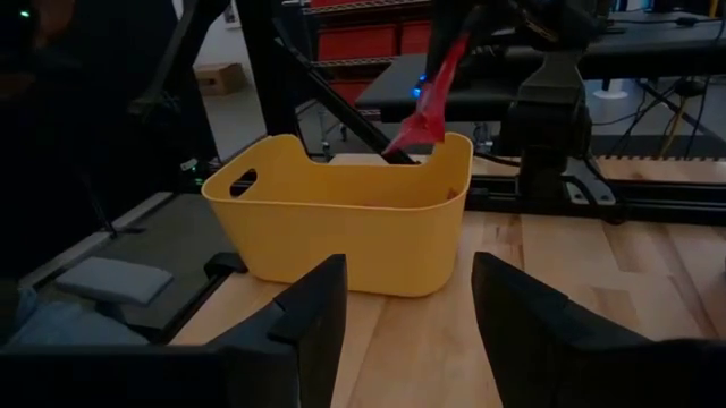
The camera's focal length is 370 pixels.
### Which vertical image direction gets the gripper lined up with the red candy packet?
up

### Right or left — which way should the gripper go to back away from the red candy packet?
left

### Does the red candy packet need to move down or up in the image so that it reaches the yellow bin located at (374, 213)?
down

